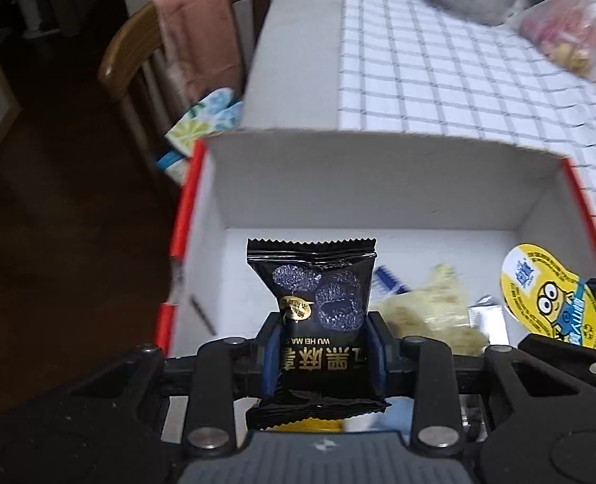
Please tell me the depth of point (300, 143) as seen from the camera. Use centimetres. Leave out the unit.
25.7
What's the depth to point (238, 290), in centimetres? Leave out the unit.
30.8
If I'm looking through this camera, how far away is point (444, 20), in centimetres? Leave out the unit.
56.1
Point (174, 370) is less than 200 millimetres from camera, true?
yes
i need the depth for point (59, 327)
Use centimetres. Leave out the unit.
102.5
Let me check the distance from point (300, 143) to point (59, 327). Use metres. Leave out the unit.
1.114
